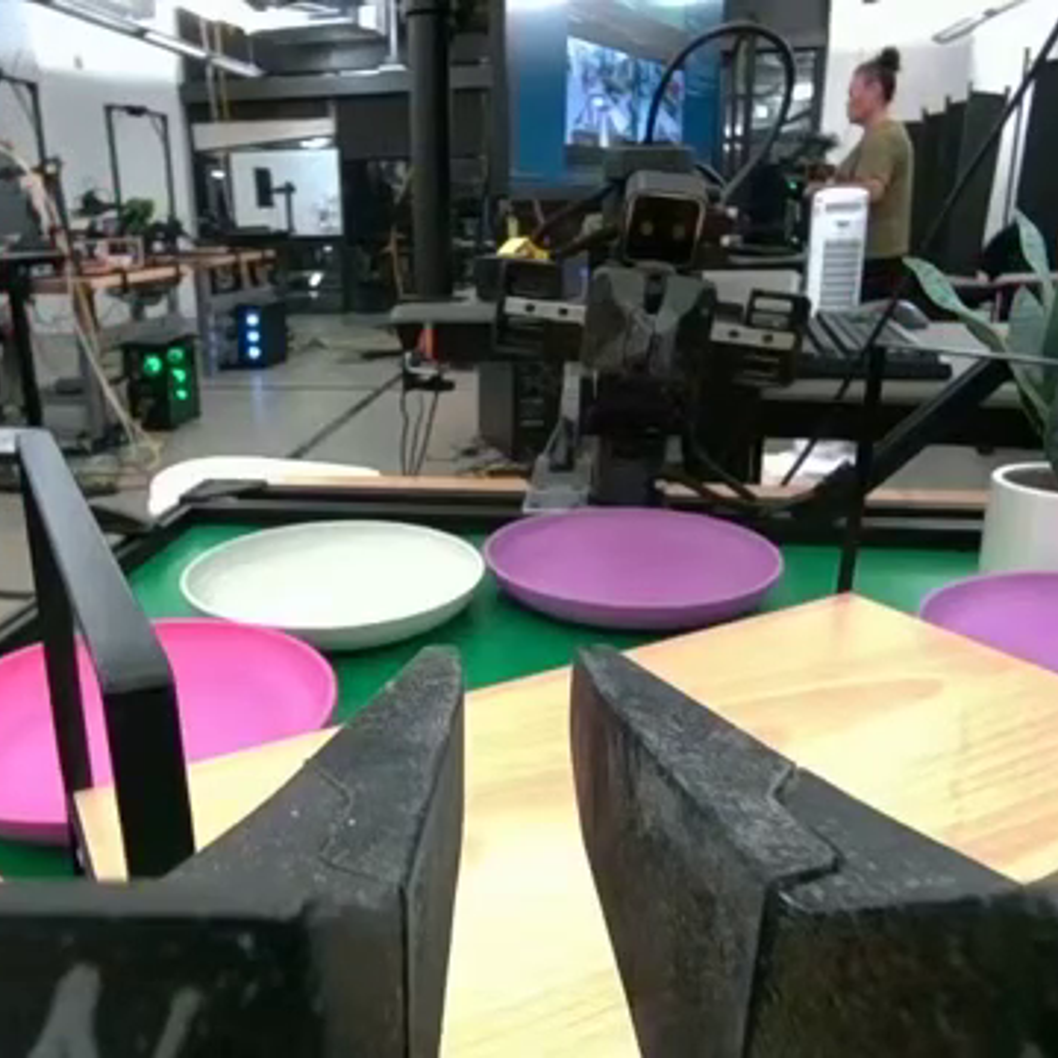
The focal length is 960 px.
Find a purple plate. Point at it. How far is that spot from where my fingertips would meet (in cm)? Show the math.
Where the fingertips would meet: pixel (522, 705), depth ≈ 11.0 cm
Purple plate: pixel (612, 568), depth ≈ 66.5 cm
Ahead = object depth − fingertip depth = 66.5 − 11.0 = 55.5 cm
Right of the fingertips ≈ 11.4 cm
Down from the fingertips ≈ 0.2 cm
Distance = √(ahead² + right² + down²) = √(55.5² + 11.4² + 0.2²) = 56.7 cm
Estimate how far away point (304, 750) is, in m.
0.377
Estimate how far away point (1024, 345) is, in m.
0.577
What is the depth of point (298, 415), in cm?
495.4
